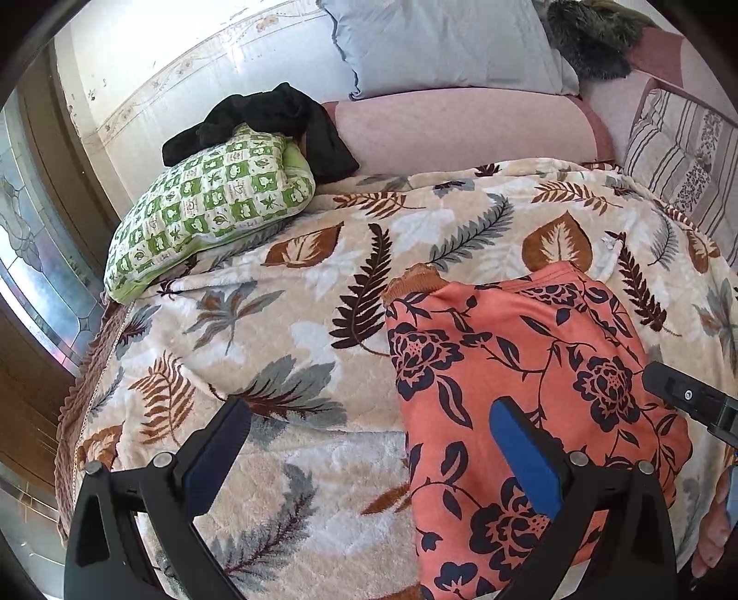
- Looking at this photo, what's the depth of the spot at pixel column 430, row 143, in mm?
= 485
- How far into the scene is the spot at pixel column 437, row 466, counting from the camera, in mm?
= 148
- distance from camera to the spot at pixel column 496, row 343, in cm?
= 19.0
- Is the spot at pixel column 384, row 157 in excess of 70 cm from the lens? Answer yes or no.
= no
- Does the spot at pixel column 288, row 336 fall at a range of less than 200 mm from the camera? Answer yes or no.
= no
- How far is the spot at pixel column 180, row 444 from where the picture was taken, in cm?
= 23.6
